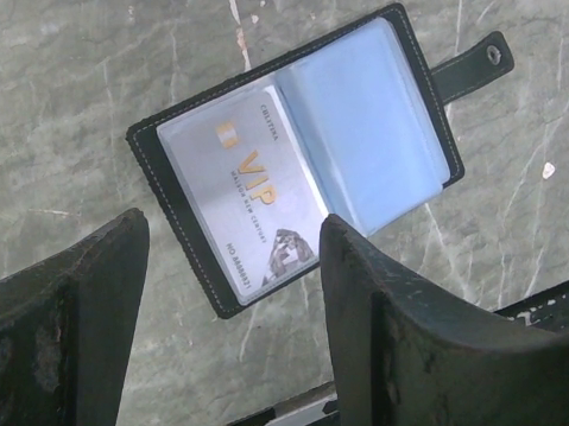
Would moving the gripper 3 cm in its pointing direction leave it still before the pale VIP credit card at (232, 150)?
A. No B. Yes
B
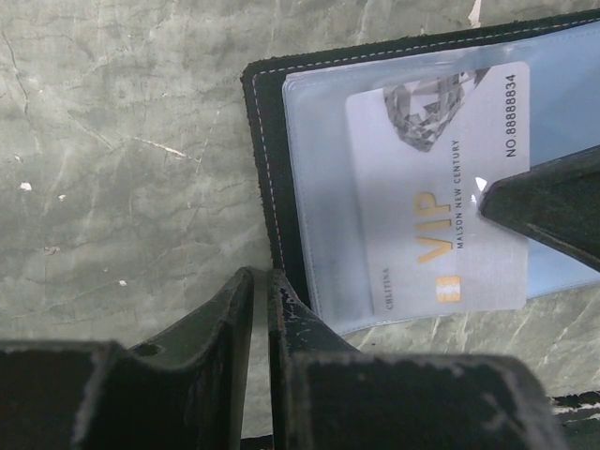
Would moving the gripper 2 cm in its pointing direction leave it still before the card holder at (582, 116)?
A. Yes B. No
A
